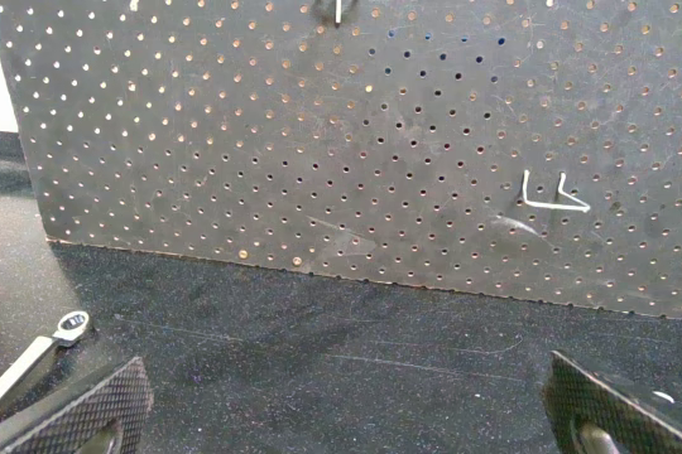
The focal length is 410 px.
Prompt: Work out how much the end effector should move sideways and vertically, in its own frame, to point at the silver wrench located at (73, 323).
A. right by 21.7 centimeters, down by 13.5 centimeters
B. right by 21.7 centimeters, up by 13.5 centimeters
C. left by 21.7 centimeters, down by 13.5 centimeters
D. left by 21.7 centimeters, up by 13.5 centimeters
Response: C

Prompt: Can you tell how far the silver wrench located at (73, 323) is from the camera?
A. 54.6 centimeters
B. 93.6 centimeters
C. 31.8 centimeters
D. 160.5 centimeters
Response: C

